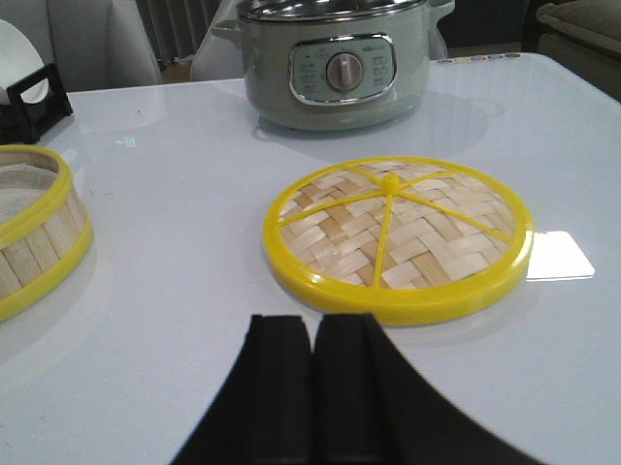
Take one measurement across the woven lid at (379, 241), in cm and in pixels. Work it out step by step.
Actual size ≈ 20.4 cm
Edges: (265, 241), (532, 241)
Apparent size = 532 - 265 = 267 px
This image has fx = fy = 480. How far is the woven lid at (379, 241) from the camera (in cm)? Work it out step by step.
Depth = focal length · actual size / apparent size = 480 · 20.4 / 267 = 36.7 cm
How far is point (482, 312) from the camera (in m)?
0.330
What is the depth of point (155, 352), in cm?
32.5
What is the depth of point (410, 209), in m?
0.374
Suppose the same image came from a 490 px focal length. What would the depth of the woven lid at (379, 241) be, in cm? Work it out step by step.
Depth = focal length · actual size / apparent size = 490 · 20.4 / 267 = 37.4 cm
